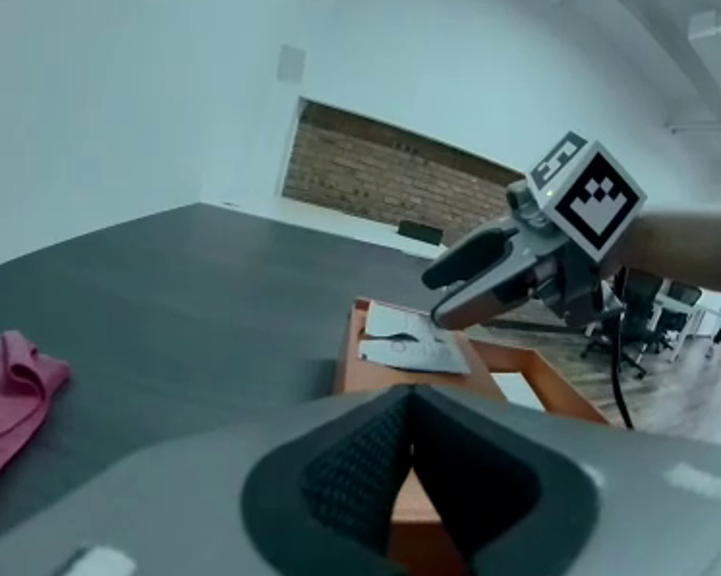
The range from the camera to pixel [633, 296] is 1715 millimetres.
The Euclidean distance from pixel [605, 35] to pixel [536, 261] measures 3160 millimetres.
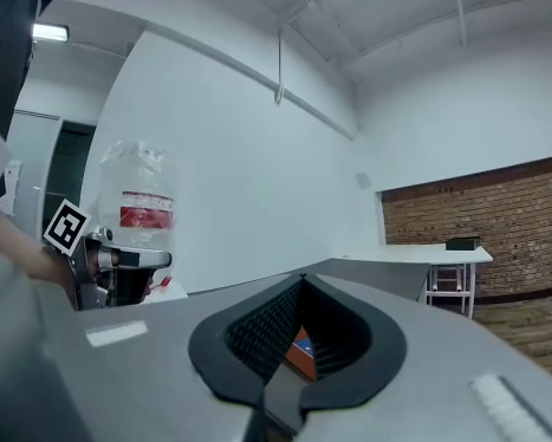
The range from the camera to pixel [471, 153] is 973 millimetres.
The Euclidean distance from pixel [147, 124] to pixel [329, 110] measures 1512 millimetres.
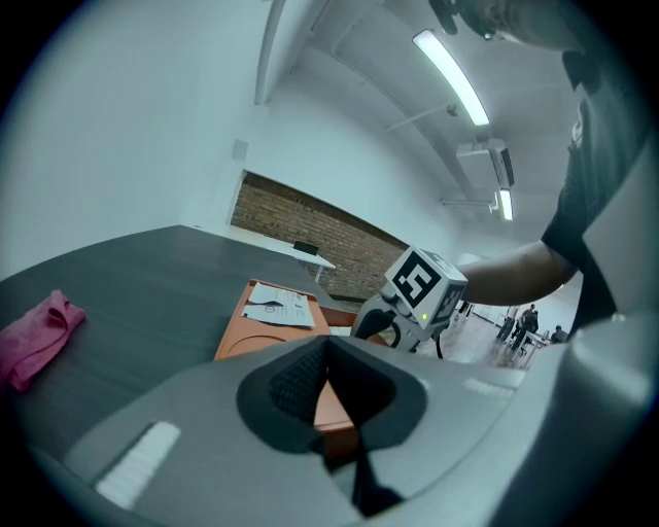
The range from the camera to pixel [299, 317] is 206 millimetres.
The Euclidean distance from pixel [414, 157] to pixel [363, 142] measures 1134 millimetres.
